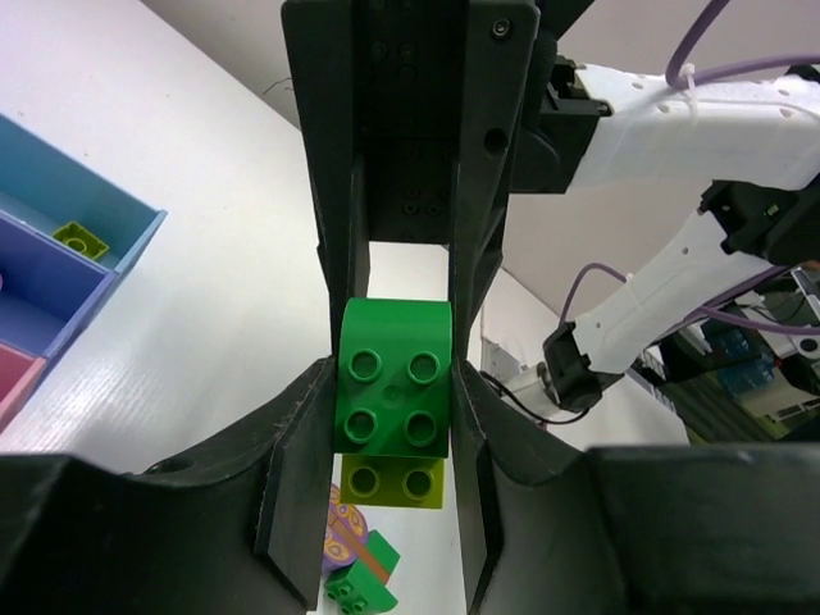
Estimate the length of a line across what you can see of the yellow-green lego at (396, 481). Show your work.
Real size ≈ 2.9 cm
Endpoints: (341, 479), (444, 484)
Size in the image = √((444 - 341)² + (484 - 479)²) = 103 px
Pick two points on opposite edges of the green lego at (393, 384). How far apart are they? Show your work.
Real size ≈ 4.5 cm
Endpoints: (390, 456), (397, 300)
Size in the image = √((397 - 390)² + (456 - 300)²) = 156 px
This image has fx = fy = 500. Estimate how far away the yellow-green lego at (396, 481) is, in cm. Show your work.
Depth = focal length × real size / size in the image = 500 × 2.9 / 103 = 14.1 cm
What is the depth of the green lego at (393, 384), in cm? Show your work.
Depth = focal length × real size / size in the image = 500 × 4.5 / 156 = 14.4 cm
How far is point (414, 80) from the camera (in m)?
0.176
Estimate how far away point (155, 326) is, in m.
0.407
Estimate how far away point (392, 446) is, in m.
0.136
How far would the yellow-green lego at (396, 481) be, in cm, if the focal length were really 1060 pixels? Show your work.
Depth = focal length × real size / size in the image = 1060 × 2.9 / 103 = 29.8 cm
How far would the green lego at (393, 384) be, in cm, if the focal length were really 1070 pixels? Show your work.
Depth = focal length × real size / size in the image = 1070 × 4.5 / 156 = 30.9 cm
